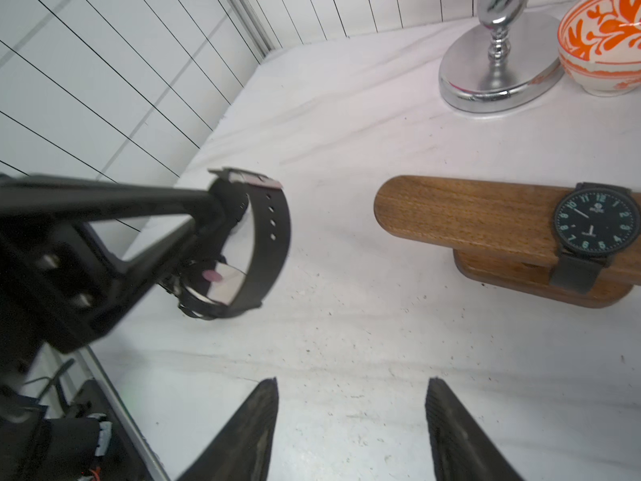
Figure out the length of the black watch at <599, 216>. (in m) Somewhere around 0.059 m.
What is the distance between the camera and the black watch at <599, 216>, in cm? 15.8 cm, roughly.
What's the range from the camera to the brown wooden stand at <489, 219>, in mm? Close to 193 mm.
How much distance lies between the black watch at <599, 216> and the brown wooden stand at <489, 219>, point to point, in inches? 2.3 in
